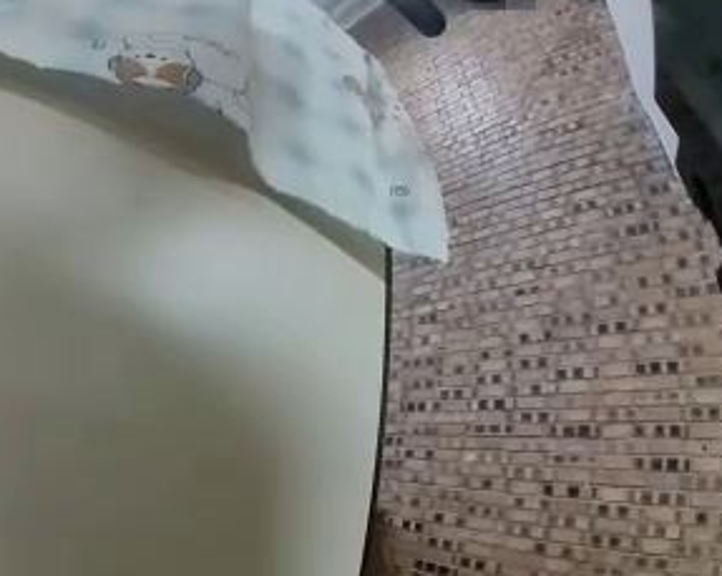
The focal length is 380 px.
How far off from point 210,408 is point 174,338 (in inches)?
2.11

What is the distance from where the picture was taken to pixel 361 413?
36.3 cm

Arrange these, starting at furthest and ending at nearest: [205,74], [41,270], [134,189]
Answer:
[205,74]
[134,189]
[41,270]

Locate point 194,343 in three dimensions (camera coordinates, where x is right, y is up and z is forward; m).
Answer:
(-0.107, -0.033, 0.234)

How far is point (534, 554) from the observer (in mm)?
1401

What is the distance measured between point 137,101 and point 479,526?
1891mm

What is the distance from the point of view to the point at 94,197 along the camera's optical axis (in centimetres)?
20.6

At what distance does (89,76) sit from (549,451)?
1835 millimetres

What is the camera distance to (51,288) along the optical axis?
167mm

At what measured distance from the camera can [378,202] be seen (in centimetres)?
43.4

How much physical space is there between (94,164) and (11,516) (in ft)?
0.736

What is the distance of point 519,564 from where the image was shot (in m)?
1.408

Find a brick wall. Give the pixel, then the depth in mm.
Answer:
(547, 403), 1639 mm

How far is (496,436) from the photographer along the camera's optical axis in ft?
5.563

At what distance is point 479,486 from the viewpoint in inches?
64.55

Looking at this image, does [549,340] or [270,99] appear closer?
[270,99]

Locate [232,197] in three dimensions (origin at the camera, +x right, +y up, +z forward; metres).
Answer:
(-0.096, 0.075, 0.301)

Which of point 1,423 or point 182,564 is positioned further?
point 182,564
